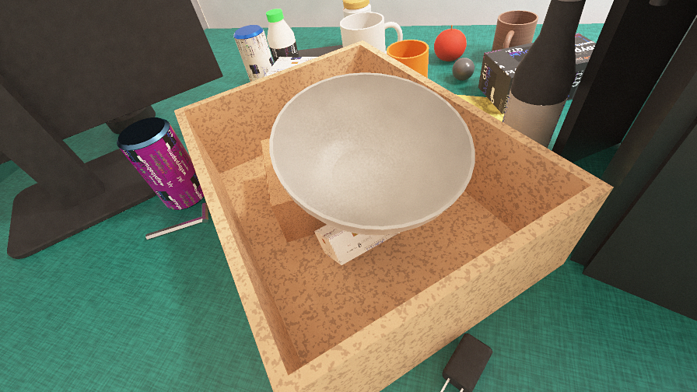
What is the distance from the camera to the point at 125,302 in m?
0.40

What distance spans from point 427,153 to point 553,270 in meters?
0.18

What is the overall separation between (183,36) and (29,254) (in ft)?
1.24

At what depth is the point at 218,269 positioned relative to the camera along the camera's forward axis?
41.3 centimetres

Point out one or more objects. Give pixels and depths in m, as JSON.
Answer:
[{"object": "ball", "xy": [463, 69], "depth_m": 0.605}, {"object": "monitor", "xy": [82, 89], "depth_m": 0.458}, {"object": "charger", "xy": [467, 363], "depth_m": 0.289}, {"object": "hex key", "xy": [182, 225], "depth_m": 0.462}]

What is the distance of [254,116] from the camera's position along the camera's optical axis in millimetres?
503

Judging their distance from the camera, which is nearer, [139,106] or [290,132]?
[290,132]

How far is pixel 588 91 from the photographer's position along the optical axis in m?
0.36

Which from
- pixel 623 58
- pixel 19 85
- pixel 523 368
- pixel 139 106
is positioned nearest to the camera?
pixel 523 368

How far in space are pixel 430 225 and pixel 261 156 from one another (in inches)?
11.73

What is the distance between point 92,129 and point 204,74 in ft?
1.12

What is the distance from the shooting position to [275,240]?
428 millimetres

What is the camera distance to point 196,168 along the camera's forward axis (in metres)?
0.36

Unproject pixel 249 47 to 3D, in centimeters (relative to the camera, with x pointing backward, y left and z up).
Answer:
(-58.0, 17.3, 25.8)

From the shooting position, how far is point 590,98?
37.3cm

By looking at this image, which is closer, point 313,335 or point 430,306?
point 430,306

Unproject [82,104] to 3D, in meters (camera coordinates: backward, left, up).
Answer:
(-0.467, 0.374, 0.128)

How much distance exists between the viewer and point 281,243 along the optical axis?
16.66 inches
